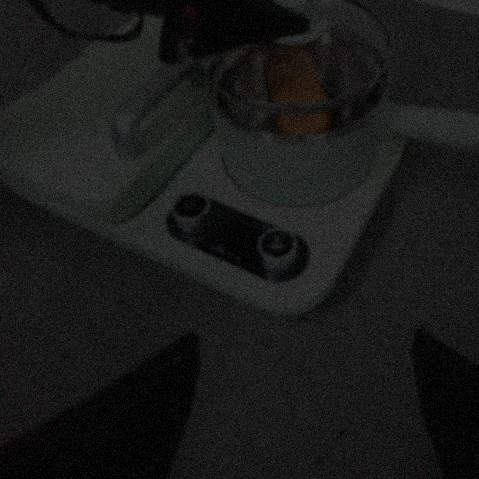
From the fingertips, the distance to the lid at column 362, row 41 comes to 33.8 centimetres.
